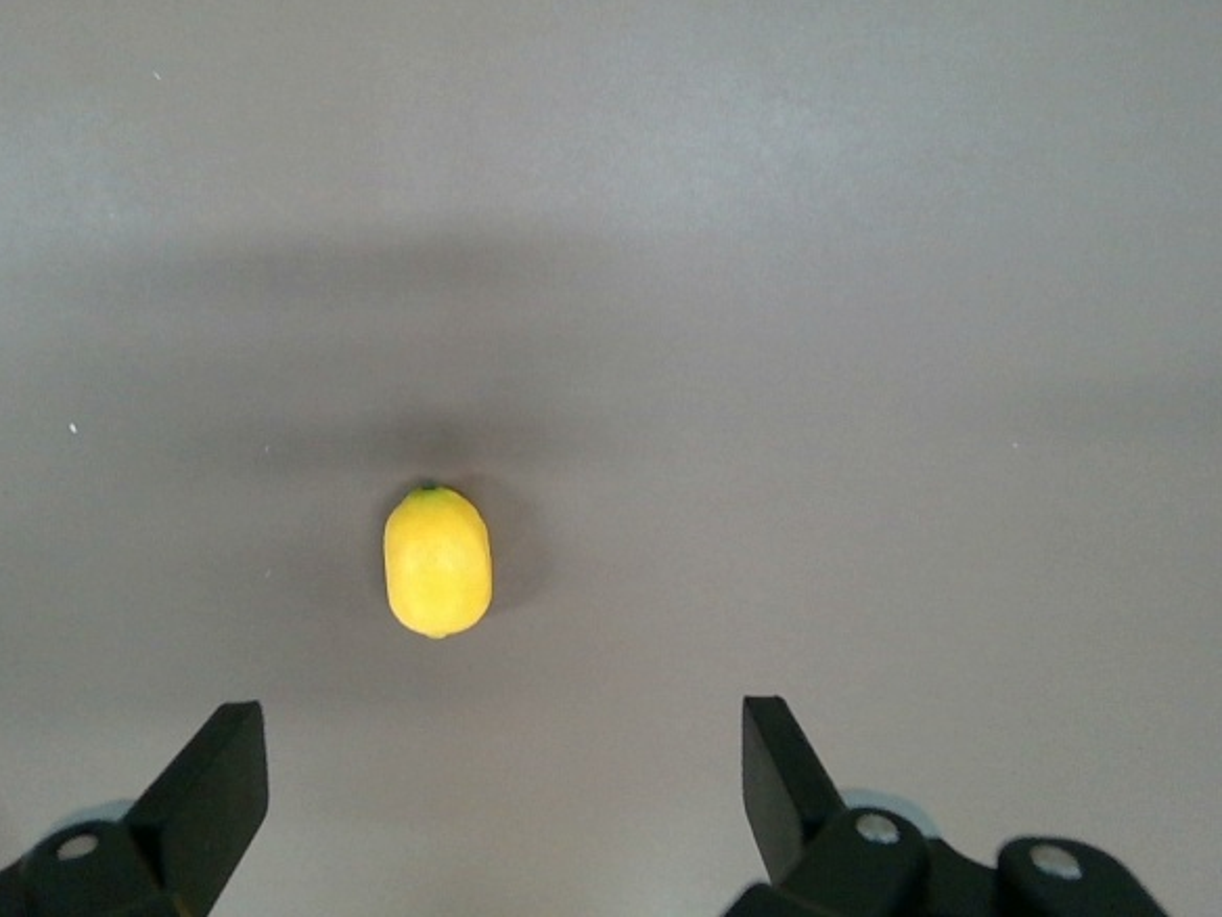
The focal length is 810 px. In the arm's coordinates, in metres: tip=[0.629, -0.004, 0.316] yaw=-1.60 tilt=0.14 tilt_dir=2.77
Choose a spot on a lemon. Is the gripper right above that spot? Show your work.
Lemon: pixel (438, 555)
Spot straight below the gripper: (558, 389)
Error right in the image ≈ -0.064 m
Error up in the image ≈ -0.080 m
Image right, in the arm's axes = (cos(yaw), sin(yaw)) = (cos(-1.60), sin(-1.60)) = (-0.029, -1.000)
Image up, in the arm's axes = (-sin(yaw), cos(yaw)) = (1.000, -0.029)
Move = error right × image right + error up × image up = -0.064 × (-0.029, -1.000) + (-0.080) × (1.000, -0.029) = (-0.078, 0.066) m
New position = tip + move = (0.629, -0.004) + (-0.078, 0.066) = (0.551, 0.062) m
Distance to move = √((-0.078)² + 0.066²) = 0.102 m
Lined up (within 0.02 m)? 0.102 ≥ 0.02, so no
